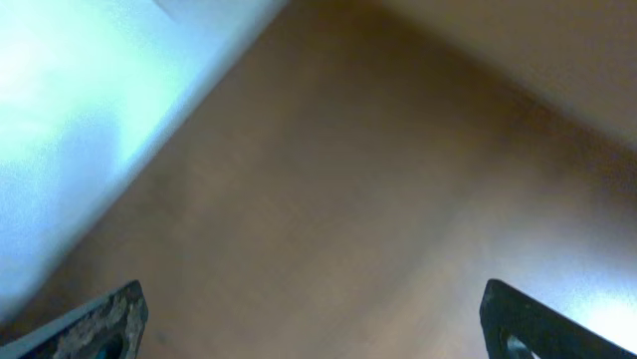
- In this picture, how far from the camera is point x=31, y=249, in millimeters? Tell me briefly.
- Looking through the camera, point x=31, y=249 is about 464mm away.
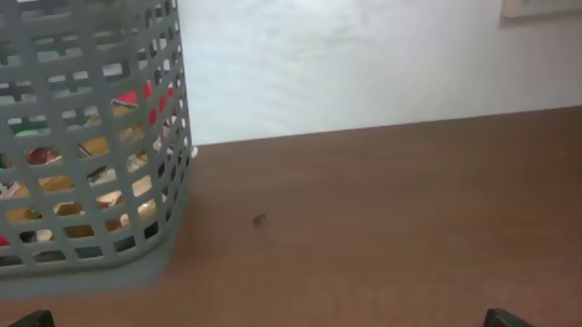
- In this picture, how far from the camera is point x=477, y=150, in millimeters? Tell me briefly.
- Looking through the camera, point x=477, y=150 is about 532mm away.
